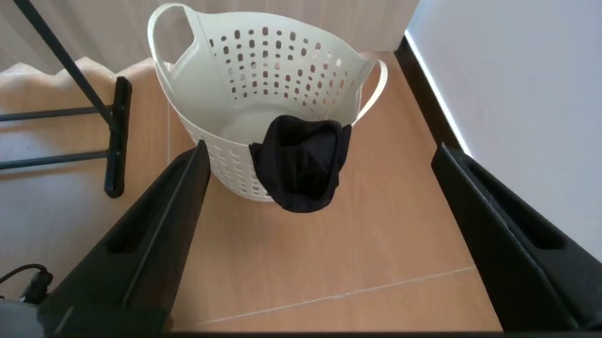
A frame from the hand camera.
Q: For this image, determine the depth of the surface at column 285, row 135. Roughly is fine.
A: The camera sees the surface at column 285, row 135 at a depth of 21 inches.
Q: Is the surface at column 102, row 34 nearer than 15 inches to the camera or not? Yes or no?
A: no
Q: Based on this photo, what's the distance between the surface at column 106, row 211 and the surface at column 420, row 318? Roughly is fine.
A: Measured point to point, the surface at column 106, row 211 and the surface at column 420, row 318 are 32 inches apart.
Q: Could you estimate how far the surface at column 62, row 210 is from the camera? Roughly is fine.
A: The camera is separated from the surface at column 62, row 210 by 30 inches.
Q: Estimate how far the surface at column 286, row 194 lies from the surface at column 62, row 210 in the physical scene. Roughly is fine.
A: A string stretched from the surface at column 62, row 210 to the surface at column 286, row 194 would measure 25 inches.
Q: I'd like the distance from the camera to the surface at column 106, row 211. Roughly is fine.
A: Judging by eye, the surface at column 106, row 211 is 31 inches from the camera.
